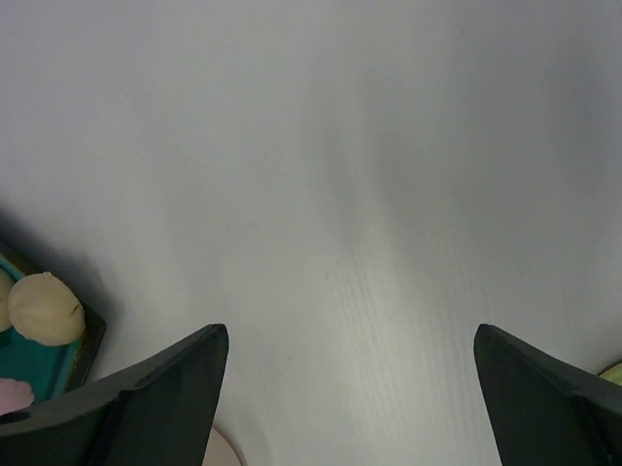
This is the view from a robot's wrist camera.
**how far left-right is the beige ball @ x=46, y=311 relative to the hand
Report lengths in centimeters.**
23.1 centimeters to the left.

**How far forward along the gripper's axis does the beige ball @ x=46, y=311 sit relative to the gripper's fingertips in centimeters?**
11.4 centimeters.

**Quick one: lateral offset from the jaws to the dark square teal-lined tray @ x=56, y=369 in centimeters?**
26.3 centimeters to the left.

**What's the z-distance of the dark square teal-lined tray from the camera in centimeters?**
39.1 centimeters.

